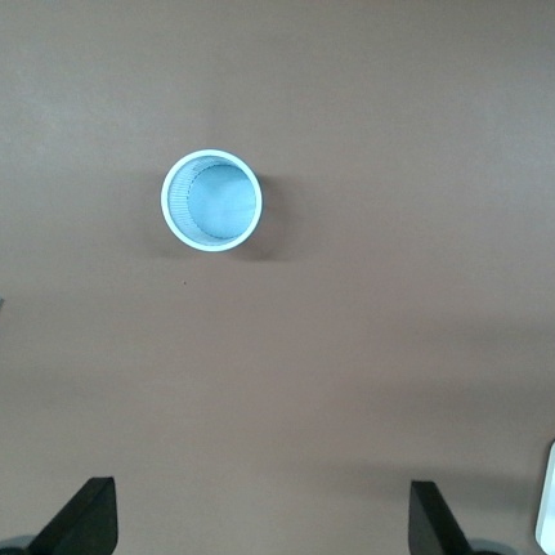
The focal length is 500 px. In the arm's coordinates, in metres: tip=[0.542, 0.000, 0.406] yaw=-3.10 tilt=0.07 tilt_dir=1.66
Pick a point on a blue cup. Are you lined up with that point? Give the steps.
Blue cup: at (211, 192)
Where the gripper would land: (287, 296)
Offset right in the image: about -0.078 m
Offset up in the image: about 0.115 m
Image right, in the arm's axes = (cos(yaw), sin(yaw)) = (cos(-3.10), sin(-3.10)) = (-0.999, -0.042)
Image up, in the arm's axes = (-sin(yaw), cos(yaw)) = (0.042, -0.999)
Move = offset right * image right + offset up * image up = -0.078 * (-0.999, -0.042) + 0.115 * (0.042, -0.999) = (0.083, -0.112) m
Target = tip + move = (0.542, 0.000) + (0.083, -0.112) = (0.625, -0.112) m
Distance to move = sqrt(0.083^2 + (-0.112)^2) = 0.139 m
Lined up (within 0.02 m)? 0.139 >= 0.02, so no
